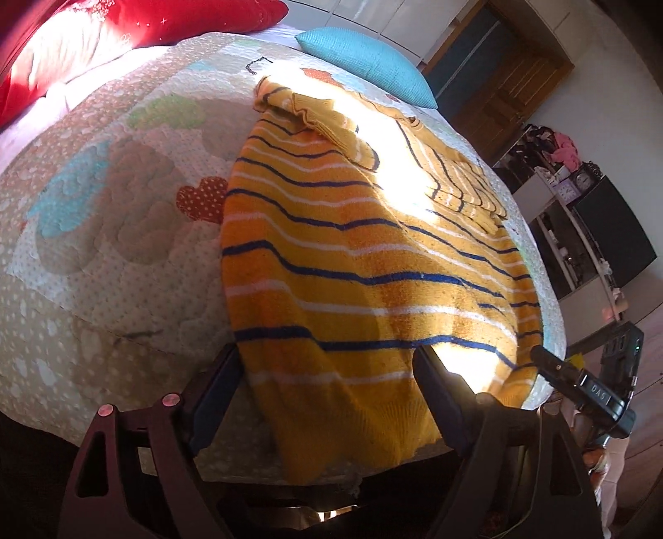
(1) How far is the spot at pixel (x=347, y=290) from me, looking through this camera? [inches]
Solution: 6 inches
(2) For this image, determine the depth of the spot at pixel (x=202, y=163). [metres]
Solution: 0.16 metres
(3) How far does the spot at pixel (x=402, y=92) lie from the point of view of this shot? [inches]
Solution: 22 inches
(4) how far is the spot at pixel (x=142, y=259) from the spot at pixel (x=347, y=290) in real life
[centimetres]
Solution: 11 centimetres
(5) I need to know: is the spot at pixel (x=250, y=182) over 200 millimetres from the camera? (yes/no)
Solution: no
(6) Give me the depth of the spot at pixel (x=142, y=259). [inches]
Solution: 4 inches
